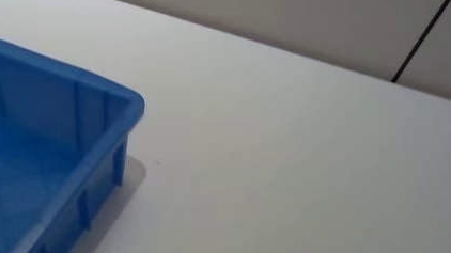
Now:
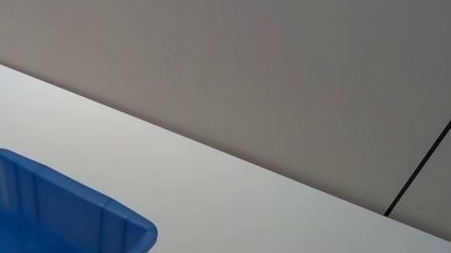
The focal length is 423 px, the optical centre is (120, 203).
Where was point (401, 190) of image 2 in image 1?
[412, 51]
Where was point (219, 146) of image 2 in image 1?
[204, 22]
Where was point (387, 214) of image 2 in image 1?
[395, 79]
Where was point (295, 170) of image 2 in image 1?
[291, 41]
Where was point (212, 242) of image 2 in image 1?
[205, 123]
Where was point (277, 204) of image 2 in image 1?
[274, 79]
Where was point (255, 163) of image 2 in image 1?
[246, 38]
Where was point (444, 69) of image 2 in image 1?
out of view
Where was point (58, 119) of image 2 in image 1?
[15, 3]
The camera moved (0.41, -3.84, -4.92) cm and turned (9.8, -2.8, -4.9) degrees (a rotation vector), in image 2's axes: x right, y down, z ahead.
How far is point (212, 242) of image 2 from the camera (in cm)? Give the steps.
Match in image 1: (205, 123)
Lens distortion: small
Corrected for the turn = (205, 123) rotated by (-9.8, 2.8, 4.9) degrees = (229, 204)
Disparity in y = 204 - 242 = -38 px
Pixels from centre = 204 - 203 = 1 px
Depth = (focal length * move down - pixels from centre * move ahead) / disparity = (423 * (-3.84) - 1 * (-4.92)) / (-38) = (-1624.32 - (-4.92)) / (-38) = -1619.4 / (-38) = 42.6 cm
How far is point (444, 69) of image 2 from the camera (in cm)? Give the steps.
Match in image 1: out of view, so can't triangulate
Depth ≈ 37.3 cm
